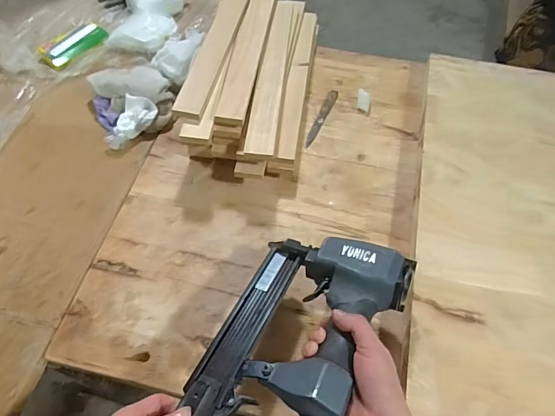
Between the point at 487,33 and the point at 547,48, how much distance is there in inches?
63.78

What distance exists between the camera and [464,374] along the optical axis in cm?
45.9

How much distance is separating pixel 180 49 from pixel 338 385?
0.583 m

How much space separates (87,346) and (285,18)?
1.985 feet

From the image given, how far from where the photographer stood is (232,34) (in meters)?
0.669

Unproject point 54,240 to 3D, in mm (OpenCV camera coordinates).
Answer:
(-322, 46, 594)

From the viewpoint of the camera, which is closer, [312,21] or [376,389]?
[376,389]

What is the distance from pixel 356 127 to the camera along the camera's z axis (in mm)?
704

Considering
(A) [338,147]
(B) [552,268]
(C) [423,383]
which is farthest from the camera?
(A) [338,147]

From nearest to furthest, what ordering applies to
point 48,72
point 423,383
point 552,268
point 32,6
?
point 423,383
point 552,268
point 48,72
point 32,6

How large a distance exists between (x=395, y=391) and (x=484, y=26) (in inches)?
90.91

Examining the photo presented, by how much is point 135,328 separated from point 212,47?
432 millimetres

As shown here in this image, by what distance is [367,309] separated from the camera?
43.2cm

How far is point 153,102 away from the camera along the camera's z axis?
2.248 ft

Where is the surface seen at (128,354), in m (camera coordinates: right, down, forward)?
(-0.182, 0.179, 0.501)

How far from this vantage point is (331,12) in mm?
1927

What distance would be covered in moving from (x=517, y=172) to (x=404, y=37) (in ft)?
5.373

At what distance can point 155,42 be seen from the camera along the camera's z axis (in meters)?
0.776

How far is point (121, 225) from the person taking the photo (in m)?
0.600

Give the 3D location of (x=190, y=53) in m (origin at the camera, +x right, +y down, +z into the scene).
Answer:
(-0.148, -0.263, 0.697)

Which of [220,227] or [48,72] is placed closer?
[220,227]

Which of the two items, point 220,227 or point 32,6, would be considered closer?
point 220,227

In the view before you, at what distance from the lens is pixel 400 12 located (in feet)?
6.395
